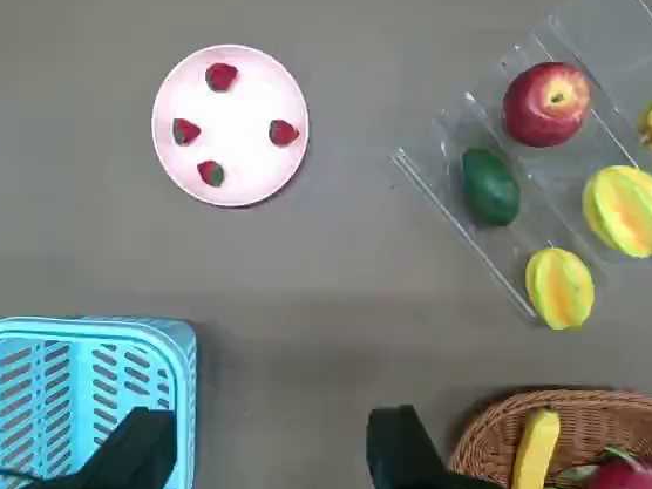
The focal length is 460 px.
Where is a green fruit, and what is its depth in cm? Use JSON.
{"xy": [491, 189], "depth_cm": 51.7}
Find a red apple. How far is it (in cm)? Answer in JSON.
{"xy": [547, 101], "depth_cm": 43.2}
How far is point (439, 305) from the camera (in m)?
0.62
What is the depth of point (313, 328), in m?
0.63
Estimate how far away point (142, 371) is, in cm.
63.7
